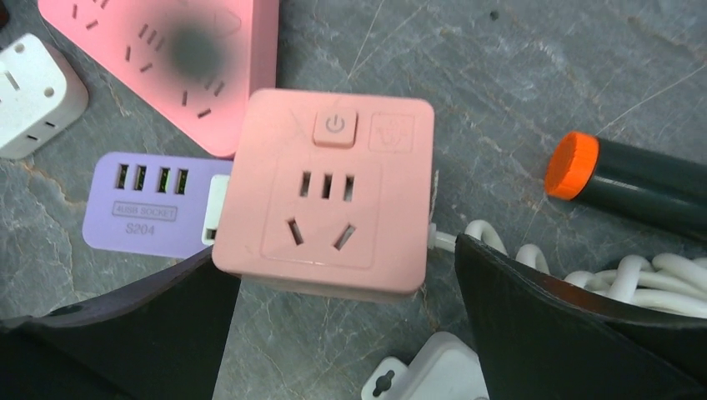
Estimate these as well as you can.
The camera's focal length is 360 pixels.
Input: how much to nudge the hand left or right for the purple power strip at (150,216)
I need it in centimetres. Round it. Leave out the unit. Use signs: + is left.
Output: 9
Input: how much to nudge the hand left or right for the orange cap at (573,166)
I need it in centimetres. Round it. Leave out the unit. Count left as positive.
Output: -10
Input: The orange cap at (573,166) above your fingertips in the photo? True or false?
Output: True
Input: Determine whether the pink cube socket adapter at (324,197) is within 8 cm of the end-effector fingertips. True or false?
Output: True
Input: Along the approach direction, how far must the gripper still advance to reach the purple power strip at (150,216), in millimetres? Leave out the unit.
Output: 21
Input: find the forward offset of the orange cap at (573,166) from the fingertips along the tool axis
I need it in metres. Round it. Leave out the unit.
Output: 0.03
